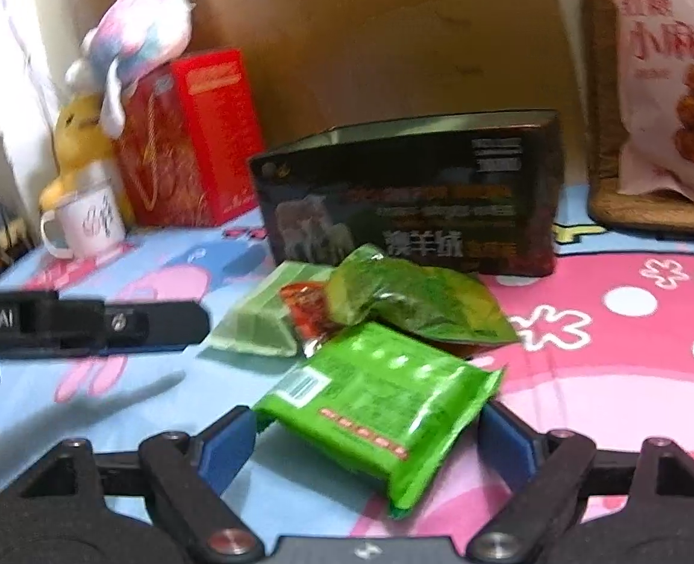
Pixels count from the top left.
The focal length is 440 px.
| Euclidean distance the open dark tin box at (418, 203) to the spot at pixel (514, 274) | 0.063 metres |
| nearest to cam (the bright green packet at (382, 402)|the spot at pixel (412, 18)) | The bright green packet at (382, 402) |
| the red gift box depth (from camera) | 0.421 metres |
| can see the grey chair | False |
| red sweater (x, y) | Can't see any red sweater |
